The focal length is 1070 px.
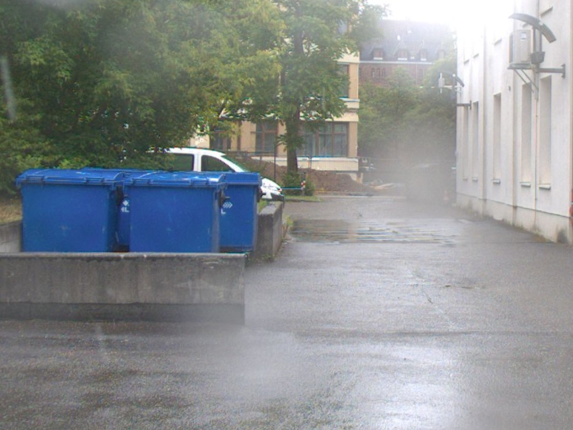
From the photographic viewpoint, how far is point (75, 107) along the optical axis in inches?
764

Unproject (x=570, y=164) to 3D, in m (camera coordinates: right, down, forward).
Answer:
(5.60, -0.94, 20.81)

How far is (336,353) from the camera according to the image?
27.5ft

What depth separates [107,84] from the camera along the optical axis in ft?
59.9

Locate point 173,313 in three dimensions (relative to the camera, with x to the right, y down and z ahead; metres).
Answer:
(-0.95, 0.79, 9.34)

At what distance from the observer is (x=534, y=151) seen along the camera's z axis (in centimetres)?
2399

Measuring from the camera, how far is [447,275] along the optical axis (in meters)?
15.1

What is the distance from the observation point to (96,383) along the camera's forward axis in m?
9.34

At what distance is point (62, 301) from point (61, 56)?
30.1 feet

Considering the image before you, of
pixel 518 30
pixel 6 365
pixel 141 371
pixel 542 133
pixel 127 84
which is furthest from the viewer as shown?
pixel 518 30

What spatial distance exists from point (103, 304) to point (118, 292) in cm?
16

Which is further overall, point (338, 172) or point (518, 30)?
point (338, 172)

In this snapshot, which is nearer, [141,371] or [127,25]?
[141,371]

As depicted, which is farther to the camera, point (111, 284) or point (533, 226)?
point (533, 226)

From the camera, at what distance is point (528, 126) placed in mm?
25368

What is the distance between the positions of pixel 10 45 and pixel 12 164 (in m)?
3.71

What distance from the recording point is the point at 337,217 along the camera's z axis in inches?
1222

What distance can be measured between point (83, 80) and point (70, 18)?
1789mm

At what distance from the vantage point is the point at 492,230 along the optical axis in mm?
24793

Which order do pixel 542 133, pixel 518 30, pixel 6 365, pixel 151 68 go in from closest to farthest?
1. pixel 6 365
2. pixel 151 68
3. pixel 542 133
4. pixel 518 30

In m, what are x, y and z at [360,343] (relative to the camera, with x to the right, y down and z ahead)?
(0.61, 1.01, 8.88)

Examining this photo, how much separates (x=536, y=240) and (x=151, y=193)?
10.8m

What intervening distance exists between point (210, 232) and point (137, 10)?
5.63 meters
